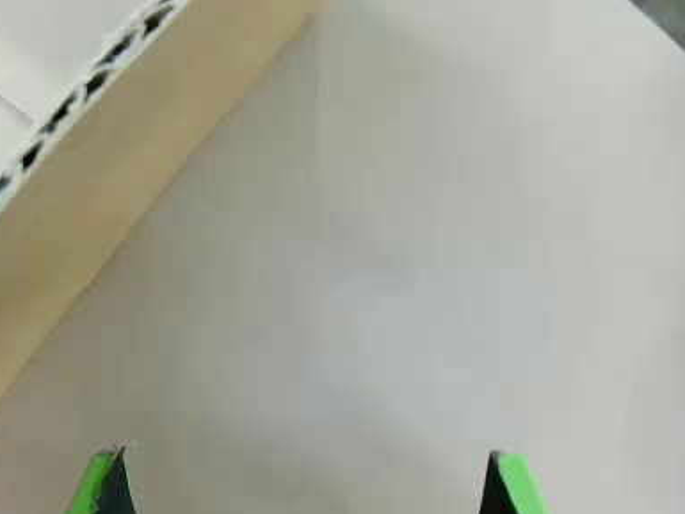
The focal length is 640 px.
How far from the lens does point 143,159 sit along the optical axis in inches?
7.68

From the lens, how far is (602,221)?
297 mm

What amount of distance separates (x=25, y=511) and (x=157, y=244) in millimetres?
120

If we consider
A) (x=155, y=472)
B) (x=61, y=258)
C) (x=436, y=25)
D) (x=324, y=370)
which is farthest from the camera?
(x=436, y=25)

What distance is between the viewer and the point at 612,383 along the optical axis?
282mm

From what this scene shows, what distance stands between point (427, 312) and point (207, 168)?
0.359 ft

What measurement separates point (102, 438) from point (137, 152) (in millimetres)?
116

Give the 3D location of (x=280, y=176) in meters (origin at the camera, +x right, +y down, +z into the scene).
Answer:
(-0.026, -0.033, 0.267)

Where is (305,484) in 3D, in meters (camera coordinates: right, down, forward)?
(-0.014, 0.090, 0.244)

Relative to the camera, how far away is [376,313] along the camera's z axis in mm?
264

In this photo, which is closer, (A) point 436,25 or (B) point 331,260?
(B) point 331,260

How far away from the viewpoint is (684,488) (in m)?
0.281

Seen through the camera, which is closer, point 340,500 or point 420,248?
point 340,500

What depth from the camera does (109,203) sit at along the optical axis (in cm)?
19.3

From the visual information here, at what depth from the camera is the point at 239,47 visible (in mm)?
206

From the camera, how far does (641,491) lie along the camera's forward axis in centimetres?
27.5

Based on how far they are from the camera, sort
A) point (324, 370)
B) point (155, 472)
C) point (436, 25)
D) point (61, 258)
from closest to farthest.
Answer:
point (61, 258), point (155, 472), point (324, 370), point (436, 25)

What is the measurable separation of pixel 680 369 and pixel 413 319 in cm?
14.7

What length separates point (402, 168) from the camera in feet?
0.917

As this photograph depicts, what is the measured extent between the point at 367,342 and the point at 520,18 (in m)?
0.185

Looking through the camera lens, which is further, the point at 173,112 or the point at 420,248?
the point at 420,248

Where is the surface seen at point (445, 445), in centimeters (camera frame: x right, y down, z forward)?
(4.4, 7.8, 25.9)

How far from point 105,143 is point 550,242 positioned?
0.208m
